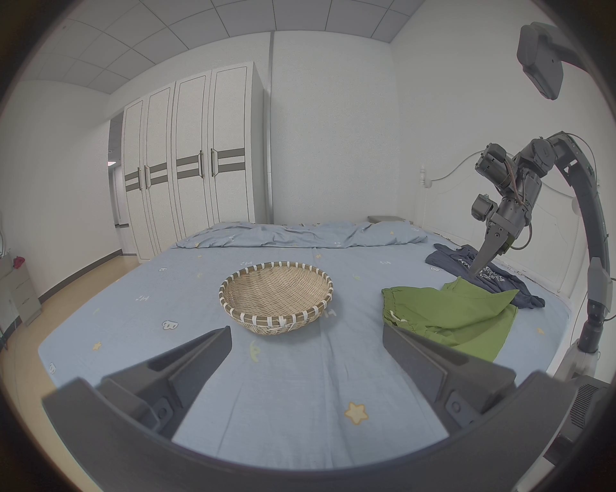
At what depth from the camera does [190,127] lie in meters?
1.08

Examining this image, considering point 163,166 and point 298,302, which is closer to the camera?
point 298,302

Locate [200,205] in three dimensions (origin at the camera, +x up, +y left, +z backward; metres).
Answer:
(0.365, 0.963, -1.313)

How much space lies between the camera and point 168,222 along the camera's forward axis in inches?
52.61

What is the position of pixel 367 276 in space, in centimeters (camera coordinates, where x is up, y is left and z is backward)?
(-11.2, -21.9, -58.9)

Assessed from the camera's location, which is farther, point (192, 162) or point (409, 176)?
point (409, 176)

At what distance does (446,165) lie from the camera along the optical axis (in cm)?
98.7

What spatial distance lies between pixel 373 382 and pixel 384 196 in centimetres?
201.9

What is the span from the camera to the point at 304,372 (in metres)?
0.26

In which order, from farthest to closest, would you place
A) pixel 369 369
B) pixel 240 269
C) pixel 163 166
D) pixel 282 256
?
pixel 163 166, pixel 282 256, pixel 240 269, pixel 369 369

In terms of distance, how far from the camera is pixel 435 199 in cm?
116.8

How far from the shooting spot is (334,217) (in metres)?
1.92

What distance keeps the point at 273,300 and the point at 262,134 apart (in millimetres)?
1790

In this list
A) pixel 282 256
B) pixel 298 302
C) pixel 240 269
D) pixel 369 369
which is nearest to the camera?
pixel 369 369

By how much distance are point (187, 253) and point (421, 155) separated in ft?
6.76

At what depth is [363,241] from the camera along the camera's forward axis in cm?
91.5

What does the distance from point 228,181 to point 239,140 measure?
0.35 m

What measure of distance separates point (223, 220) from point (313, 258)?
1.04 metres

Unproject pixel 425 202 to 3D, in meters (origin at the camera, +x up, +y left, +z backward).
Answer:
(0.394, -1.067, -1.299)

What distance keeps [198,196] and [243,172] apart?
466mm

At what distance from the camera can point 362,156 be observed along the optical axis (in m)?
1.72

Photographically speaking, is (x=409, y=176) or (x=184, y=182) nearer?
(x=184, y=182)

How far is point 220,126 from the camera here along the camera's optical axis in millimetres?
1107
